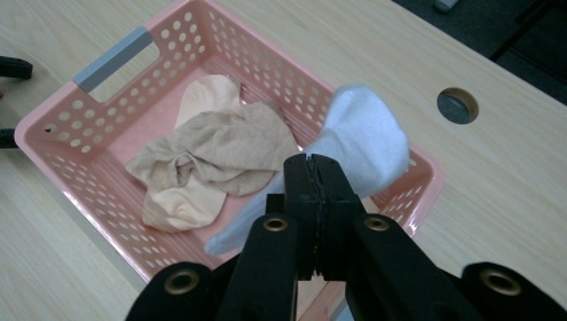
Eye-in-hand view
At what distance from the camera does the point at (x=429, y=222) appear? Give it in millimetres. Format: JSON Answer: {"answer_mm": 299}
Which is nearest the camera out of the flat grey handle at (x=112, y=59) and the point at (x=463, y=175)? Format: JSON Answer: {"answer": "flat grey handle at (x=112, y=59)"}
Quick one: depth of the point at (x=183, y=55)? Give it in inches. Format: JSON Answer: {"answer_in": 12.7}
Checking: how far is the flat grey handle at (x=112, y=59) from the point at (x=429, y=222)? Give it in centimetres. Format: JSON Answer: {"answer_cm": 34.5}
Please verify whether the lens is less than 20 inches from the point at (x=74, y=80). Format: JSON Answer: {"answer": true}
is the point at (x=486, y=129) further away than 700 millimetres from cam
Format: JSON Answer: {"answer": false}
